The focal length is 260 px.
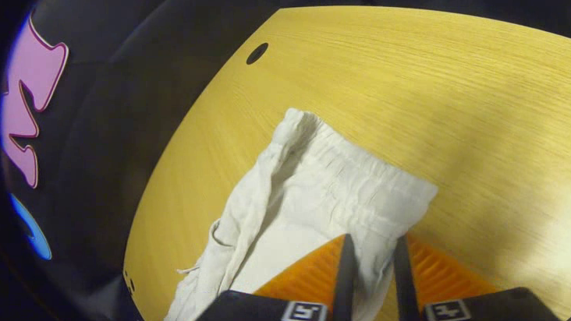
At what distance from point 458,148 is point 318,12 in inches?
15.64

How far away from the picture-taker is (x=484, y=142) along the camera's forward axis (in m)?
0.13

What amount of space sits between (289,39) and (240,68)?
0.411 feet

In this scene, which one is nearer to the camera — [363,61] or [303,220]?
[303,220]

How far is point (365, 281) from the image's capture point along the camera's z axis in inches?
4.68

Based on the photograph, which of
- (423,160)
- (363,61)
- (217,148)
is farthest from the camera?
(217,148)

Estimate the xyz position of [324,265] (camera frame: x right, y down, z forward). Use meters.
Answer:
(0.014, 0.056, 0.107)

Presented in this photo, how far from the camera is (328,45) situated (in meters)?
0.32

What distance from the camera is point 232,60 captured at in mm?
531

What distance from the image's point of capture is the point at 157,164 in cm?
59.4

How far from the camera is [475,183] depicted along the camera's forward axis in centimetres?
12.9

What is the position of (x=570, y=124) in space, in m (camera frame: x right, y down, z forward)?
(0.188, -0.021, 0.083)

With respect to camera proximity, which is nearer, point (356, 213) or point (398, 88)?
point (356, 213)

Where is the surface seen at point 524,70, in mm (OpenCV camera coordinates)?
(187, -81, 119)

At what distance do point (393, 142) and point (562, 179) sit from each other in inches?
5.37

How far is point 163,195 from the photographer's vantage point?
0.49 metres

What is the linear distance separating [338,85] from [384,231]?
0.641 feet

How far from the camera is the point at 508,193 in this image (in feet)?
0.36

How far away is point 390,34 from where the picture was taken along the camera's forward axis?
245 mm

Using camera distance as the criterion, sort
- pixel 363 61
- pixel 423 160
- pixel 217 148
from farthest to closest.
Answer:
pixel 217 148
pixel 363 61
pixel 423 160

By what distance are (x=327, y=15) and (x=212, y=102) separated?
290 mm

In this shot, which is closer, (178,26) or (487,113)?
(487,113)

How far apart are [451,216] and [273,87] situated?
305 millimetres
